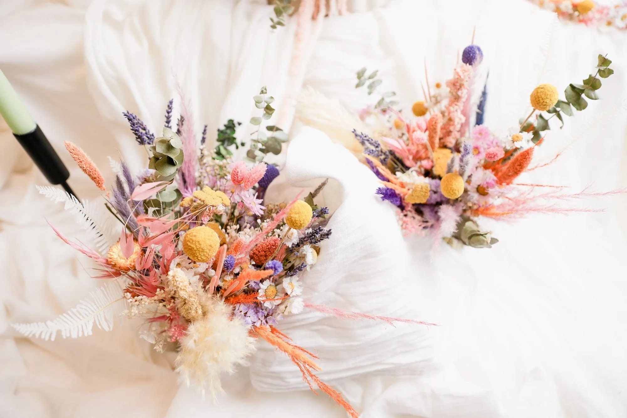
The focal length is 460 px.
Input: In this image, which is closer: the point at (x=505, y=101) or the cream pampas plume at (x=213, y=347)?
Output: cream pampas plume at (x=213, y=347)
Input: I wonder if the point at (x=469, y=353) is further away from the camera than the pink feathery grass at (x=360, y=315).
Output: yes
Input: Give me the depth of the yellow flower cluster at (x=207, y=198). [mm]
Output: 372
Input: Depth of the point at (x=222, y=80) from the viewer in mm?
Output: 618
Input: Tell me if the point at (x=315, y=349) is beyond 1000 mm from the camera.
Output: no
